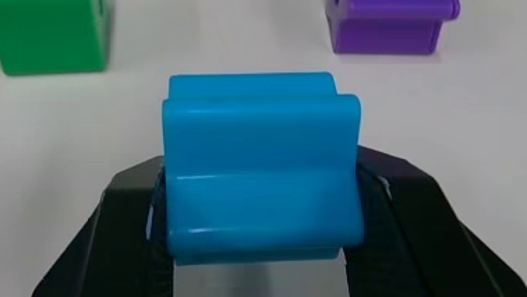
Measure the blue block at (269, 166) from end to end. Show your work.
Actual size ≈ 3.0 cm
Opposite edges: (165, 171), (354, 163)
Size in the image = √((354 - 165)² + (171 - 163)²) = 189 px
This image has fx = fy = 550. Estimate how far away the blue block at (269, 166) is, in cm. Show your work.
Distance from the camera = focal length × actual size / size in the image = 550 × 3.0 / 189 = 8.7 cm
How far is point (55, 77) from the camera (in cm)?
16.8
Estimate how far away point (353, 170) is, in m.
0.09
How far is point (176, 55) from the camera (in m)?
0.17
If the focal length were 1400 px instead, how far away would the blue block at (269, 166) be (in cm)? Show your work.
Distance from the camera = focal length × actual size / size in the image = 1400 × 3.0 / 189 = 22.2 cm
